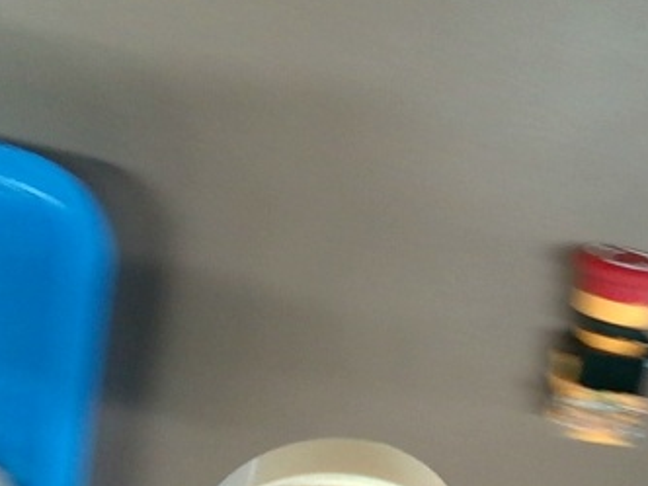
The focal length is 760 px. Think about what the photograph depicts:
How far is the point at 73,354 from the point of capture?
305mm

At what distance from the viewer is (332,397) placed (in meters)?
0.333

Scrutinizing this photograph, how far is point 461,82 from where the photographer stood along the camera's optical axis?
0.303m

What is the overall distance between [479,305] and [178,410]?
143 millimetres

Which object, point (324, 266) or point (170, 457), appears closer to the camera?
point (324, 266)

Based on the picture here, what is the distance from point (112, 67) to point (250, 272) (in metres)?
0.098

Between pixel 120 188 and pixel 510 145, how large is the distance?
0.161 m

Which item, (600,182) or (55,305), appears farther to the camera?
(55,305)

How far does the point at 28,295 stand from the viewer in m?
0.334

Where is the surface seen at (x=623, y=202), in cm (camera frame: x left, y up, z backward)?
(-12.3, 1.7, -30.6)

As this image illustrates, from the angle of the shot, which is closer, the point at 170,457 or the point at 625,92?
the point at 625,92

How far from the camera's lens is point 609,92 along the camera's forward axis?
298mm

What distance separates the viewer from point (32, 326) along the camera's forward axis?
1.106ft

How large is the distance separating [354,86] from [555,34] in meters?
0.081

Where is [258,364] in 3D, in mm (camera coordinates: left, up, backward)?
(29, -54, -333)

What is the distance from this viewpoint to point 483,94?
303mm

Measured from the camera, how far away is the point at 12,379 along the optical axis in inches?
13.50

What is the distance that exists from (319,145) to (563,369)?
13.7 centimetres

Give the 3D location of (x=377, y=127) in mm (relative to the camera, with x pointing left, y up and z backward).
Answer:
(-22, 46, -309)

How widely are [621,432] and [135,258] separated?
217 millimetres

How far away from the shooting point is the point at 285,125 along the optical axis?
312 mm
